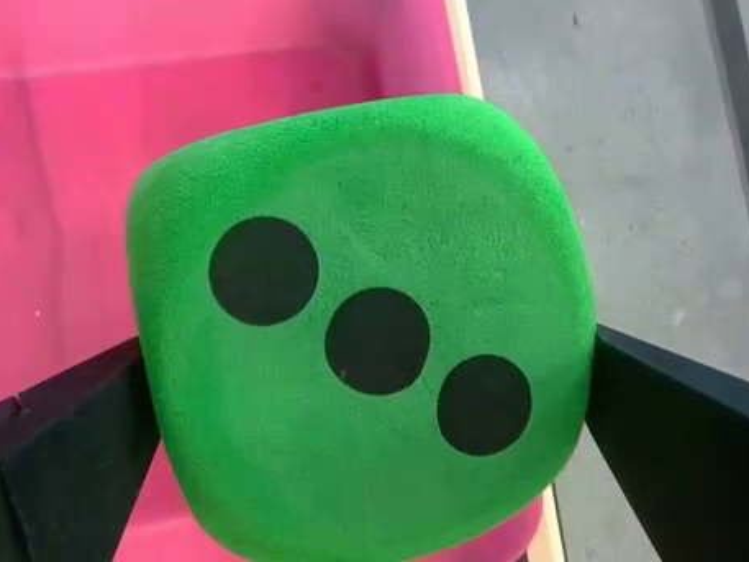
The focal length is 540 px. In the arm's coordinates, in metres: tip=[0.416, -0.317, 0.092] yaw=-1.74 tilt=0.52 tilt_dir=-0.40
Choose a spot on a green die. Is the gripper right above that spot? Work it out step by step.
Green die: pixel (363, 289)
Spot straight below the gripper: (386, 355)
Error right in the picture ≈ -0.009 m
Error up in the picture ≈ 0.012 m
Picture right, in the arm's axes = (cos(yaw), sin(yaw)) = (cos(-1.74), sin(-1.74)) = (-0.168, -0.986)
Picture up, in the arm's axes = (-sin(yaw), cos(yaw)) = (0.986, -0.168)
Move = error right · picture right + error up · picture up = -0.009 · (-0.168, -0.986) + 0.012 · (0.986, -0.168) = (0.013, 0.007) m
Target = tip + move = (0.416, -0.317) + (0.013, 0.007) = (0.429, -0.310) m
Distance to move = √(0.013² + 0.007²) = 0.015 m
Lined up (within 0.02 m)? 0.015 < 0.02, so yes
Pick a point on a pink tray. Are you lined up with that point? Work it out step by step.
Pink tray: pixel (10, 86)
Spot straight below the gripper: (386, 355)
Error right in the picture ≈ -0.119 m
Error up in the picture ≈ 0.095 m
Picture right, in the arm's axes = (cos(yaw), sin(yaw)) = (cos(-1.74), sin(-1.74)) = (-0.168, -0.986)
Picture up, in the arm's axes = (-sin(yaw), cos(yaw)) = (0.986, -0.168)
Move = error right · picture right + error up · picture up = -0.119 · (-0.168, -0.986) + 0.095 · (0.986, -0.168) = (0.114, 0.101) m
Target = tip + move = (0.416, -0.317) + (0.114, 0.101) = (0.530, -0.216) m
Distance to move = √(0.114² + 0.101²) = 0.152 m
Lined up (within 0.02 m)? 0.152 ≥ 0.02, so no
